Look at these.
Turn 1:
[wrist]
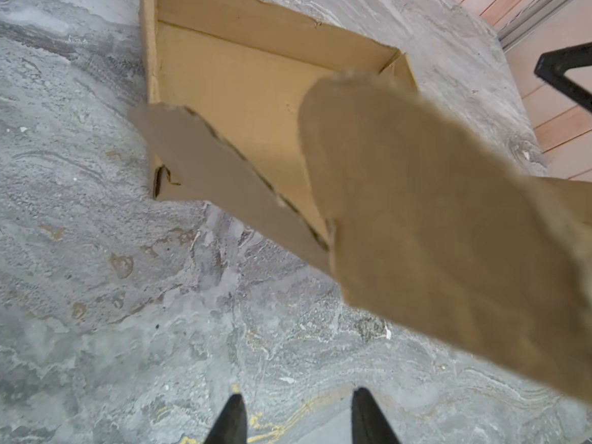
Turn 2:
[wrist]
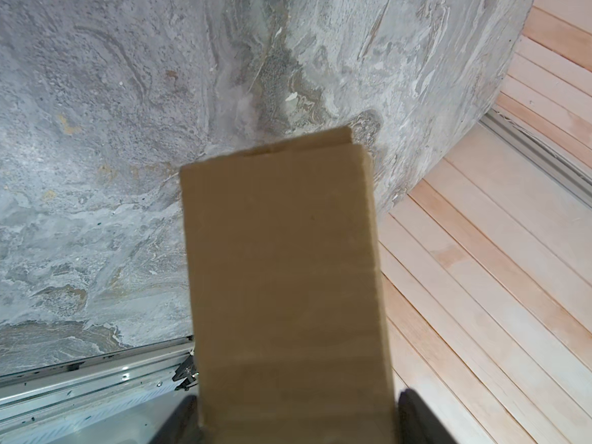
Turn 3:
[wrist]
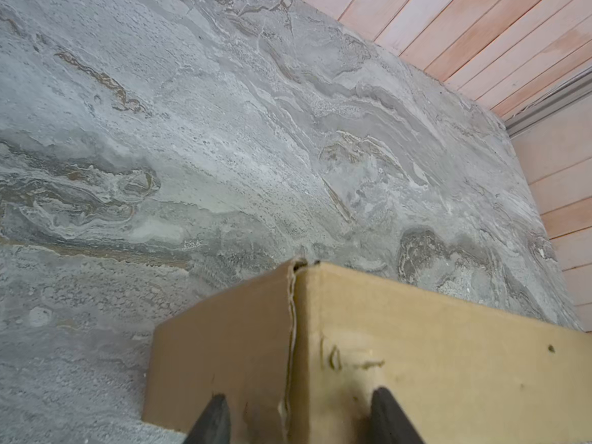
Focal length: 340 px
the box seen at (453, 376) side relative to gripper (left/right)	Right.
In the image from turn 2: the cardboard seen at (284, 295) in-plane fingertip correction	Left 3 millimetres and up 31 millimetres.
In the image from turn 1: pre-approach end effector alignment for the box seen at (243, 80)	Left 48 millimetres and up 49 millimetres.
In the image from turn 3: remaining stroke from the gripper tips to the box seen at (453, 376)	19 millimetres.
